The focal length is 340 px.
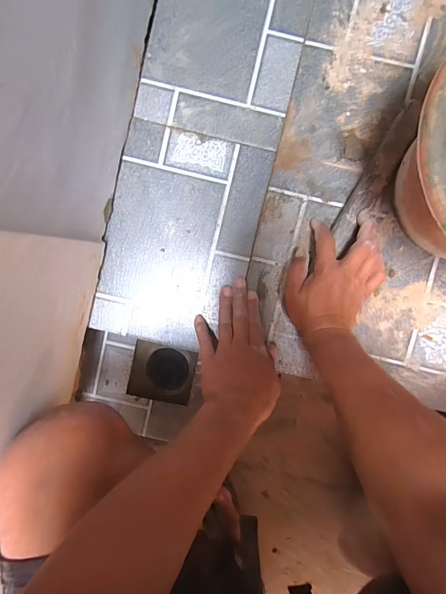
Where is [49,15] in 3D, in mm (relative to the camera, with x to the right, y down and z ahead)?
(-144, -234, 287)

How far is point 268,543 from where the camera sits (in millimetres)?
631

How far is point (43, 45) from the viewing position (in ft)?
0.934

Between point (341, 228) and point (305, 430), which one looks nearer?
point (341, 228)

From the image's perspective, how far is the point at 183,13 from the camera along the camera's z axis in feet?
1.571

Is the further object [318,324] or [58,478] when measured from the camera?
[318,324]

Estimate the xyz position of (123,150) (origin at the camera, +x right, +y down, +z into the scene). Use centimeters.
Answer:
(-14.1, -20.8, 48.7)

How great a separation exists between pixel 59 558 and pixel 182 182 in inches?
17.09

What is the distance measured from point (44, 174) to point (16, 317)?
13.6 centimetres

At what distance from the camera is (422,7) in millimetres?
468

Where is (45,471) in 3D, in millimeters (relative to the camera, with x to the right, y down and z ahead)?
(-163, 160, 317)

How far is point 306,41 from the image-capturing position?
1.566 ft

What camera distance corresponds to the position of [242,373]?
0.408 metres

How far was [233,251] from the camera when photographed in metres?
0.500

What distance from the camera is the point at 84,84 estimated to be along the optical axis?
346 mm

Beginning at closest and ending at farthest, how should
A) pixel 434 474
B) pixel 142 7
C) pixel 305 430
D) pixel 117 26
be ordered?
pixel 434 474 → pixel 117 26 → pixel 142 7 → pixel 305 430

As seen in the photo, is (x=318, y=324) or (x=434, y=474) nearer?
(x=434, y=474)

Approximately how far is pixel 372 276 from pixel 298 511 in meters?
0.453

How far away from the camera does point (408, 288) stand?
1.621 feet

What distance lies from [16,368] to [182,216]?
0.286 metres

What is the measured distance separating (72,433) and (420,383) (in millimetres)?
471

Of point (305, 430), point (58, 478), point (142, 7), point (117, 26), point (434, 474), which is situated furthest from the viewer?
point (305, 430)

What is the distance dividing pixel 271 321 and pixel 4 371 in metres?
0.333
